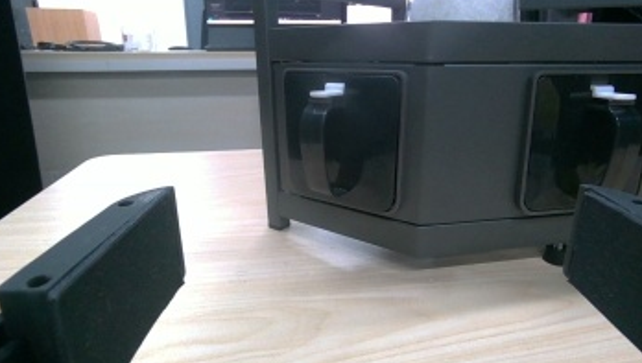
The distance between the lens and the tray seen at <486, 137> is 18.0 cm.
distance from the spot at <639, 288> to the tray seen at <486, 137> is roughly 11.5 cm
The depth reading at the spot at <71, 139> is 152.5 cm.
